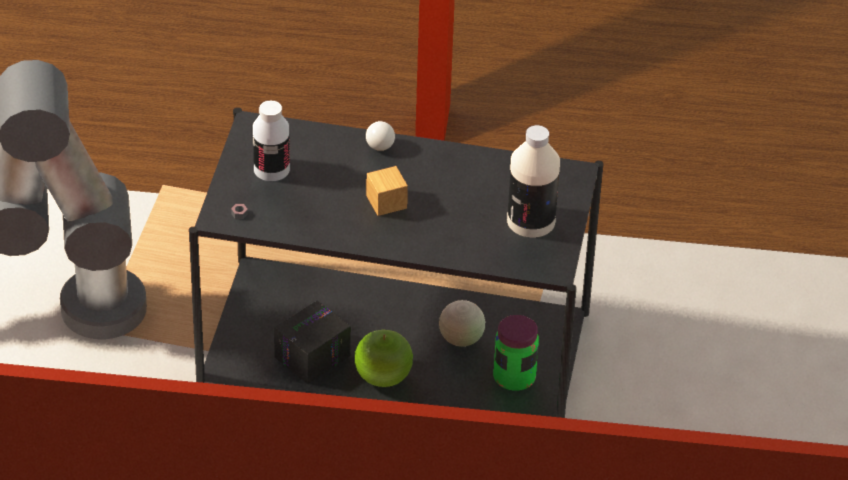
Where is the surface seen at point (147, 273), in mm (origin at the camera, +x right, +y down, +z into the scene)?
(-412, 50, 4031)

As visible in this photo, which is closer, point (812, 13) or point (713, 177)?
point (713, 177)

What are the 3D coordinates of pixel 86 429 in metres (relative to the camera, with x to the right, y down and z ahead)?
(-0.425, 0.238, 3.407)

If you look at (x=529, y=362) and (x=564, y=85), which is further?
(x=564, y=85)

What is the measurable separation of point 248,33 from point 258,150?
218.3 centimetres

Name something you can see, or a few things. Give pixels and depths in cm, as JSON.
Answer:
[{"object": "ball", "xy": [380, 136], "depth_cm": 376.4}, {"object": "block", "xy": [387, 190], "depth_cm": 367.1}]

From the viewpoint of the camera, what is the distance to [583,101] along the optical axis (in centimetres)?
572.9

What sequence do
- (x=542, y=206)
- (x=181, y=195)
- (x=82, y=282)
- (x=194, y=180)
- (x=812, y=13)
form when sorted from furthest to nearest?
1. (x=812, y=13)
2. (x=194, y=180)
3. (x=181, y=195)
4. (x=82, y=282)
5. (x=542, y=206)

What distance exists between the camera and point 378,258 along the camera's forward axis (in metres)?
3.639

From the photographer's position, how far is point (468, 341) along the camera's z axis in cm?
388.9

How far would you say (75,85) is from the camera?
18.785ft

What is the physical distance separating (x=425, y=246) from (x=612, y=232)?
182.5 cm

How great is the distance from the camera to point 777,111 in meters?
5.721

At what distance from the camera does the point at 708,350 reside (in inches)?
155.32

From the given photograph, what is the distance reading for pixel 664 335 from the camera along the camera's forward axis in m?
3.965

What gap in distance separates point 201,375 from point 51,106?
1.543 feet

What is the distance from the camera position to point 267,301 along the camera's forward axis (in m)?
3.978

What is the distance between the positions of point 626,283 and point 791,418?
34.7 centimetres
